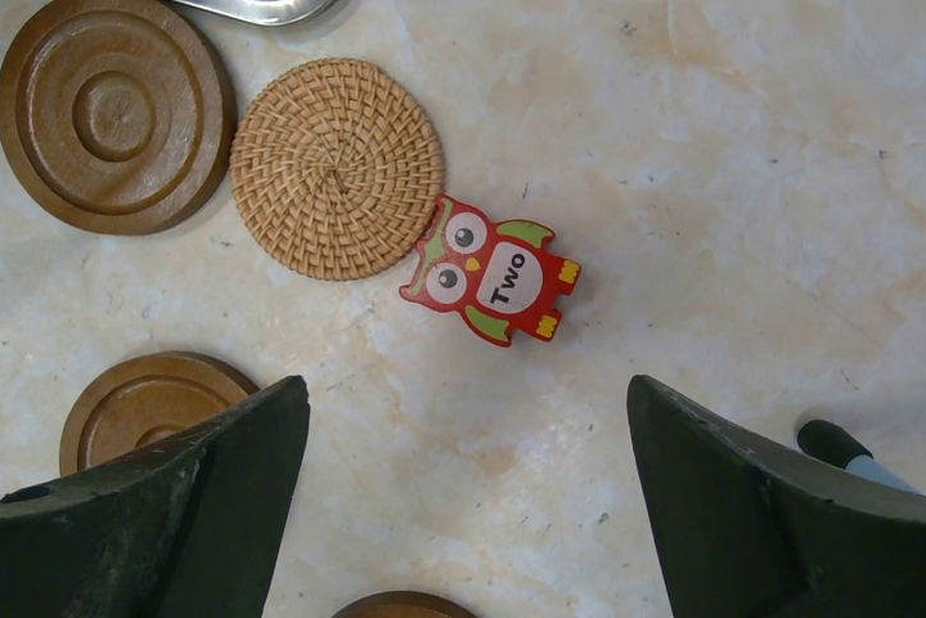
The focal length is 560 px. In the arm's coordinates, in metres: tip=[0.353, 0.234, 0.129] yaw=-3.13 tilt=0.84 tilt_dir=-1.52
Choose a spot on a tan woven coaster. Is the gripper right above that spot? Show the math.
Tan woven coaster: at (336, 168)
Going straight down, the gripper lands at: (481, 350)
Gap right in the picture ~ -0.066 m
Gap up in the picture ~ 0.083 m
Picture right, in the arm's axes = (cos(yaw), sin(yaw)) = (cos(-3.13), sin(-3.13)) = (-1.000, -0.012)
Picture up, in the arm's axes = (-sin(yaw), cos(yaw)) = (0.012, -1.000)
Move = gap right * picture right + gap up * picture up = -0.066 * (-1.000, -0.012) + 0.083 * (0.012, -1.000) = (0.067, -0.082) m
Goal = tip + move = (0.353, 0.234) + (0.067, -0.082) = (0.420, 0.152) m
Distance to move = sqrt(0.067**2 + (-0.082)**2) = 0.106 m
Lined up (within 0.02 m)? 0.106 >= 0.02, so no
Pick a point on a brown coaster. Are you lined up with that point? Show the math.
Brown coaster: at (116, 103)
Going straight down, the gripper lands at: (481, 350)
Gap right in the picture ~ -0.171 m
Gap up in the picture ~ 0.113 m
Picture right, in the arm's axes = (cos(yaw), sin(yaw)) = (cos(-3.13), sin(-3.13)) = (-1.000, -0.012)
Picture up, in the arm's axes = (-sin(yaw), cos(yaw)) = (0.012, -1.000)
Move = gap right * picture right + gap up * picture up = -0.171 * (-1.000, -0.012) + 0.113 * (0.012, -1.000) = (0.172, -0.111) m
Goal = tip + move = (0.353, 0.234) + (0.172, -0.111) = (0.525, 0.123) m
Distance to move = sqrt(0.172**2 + (-0.111)**2) = 0.205 m
Lined up (within 0.02 m)? 0.205 >= 0.02, so no
